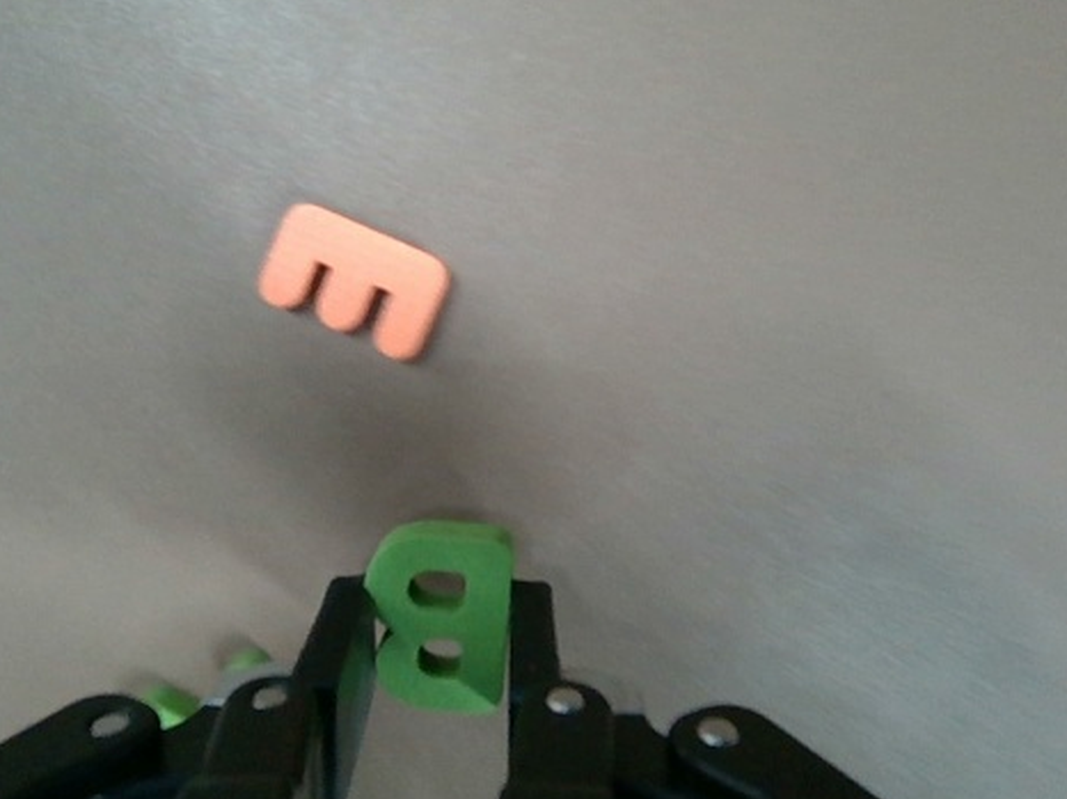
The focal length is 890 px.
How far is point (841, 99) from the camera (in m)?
0.169
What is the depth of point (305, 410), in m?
0.172
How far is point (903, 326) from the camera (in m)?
0.173
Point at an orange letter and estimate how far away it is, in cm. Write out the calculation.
Location: (362, 262)
Edges: (273, 246), (435, 316)
Size in pixels = √((435 − 273)² + (316 − 246)²) = 176 px
Physical size ≈ 3.2 cm
Depth = focal length × physical size / size in pixels = 890 × 3.2 / 176 = 16.2 cm
